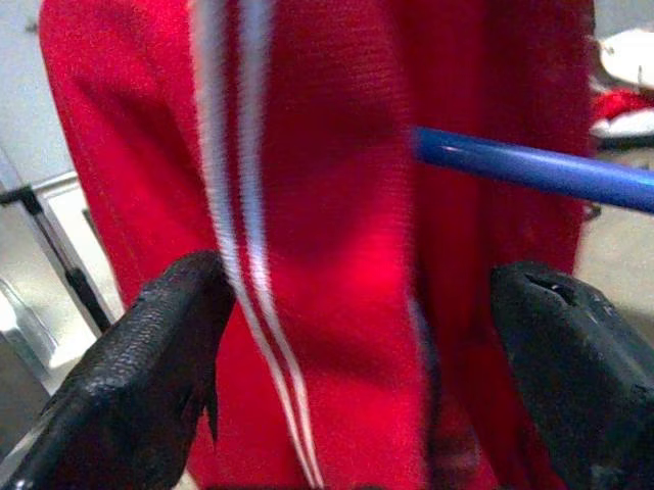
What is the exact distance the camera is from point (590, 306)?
7.0 centimetres

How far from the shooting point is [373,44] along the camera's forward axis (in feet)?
0.224

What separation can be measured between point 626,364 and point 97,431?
0.242ft

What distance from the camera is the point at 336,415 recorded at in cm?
10.7

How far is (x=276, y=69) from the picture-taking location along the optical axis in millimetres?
69

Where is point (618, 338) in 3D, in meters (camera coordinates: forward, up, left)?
(0.063, -0.014, -0.044)

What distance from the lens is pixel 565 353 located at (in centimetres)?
6.8

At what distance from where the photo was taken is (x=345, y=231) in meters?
0.082

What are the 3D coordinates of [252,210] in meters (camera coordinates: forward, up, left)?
(0.079, 0.006, 0.015)

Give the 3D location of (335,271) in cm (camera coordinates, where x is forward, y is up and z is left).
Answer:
(8.5, -0.5, -0.1)

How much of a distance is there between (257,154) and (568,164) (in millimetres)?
59

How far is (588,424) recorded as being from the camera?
63 millimetres

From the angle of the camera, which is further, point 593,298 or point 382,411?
point 382,411

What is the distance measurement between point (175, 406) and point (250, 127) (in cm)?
4.8

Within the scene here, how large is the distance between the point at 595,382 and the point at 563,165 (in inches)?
1.57

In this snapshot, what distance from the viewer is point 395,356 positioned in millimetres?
90

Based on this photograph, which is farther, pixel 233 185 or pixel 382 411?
pixel 382 411

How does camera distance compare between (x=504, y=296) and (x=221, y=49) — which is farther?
(x=504, y=296)

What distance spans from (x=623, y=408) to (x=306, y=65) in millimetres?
70

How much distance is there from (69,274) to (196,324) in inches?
32.17

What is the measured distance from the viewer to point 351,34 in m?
0.067
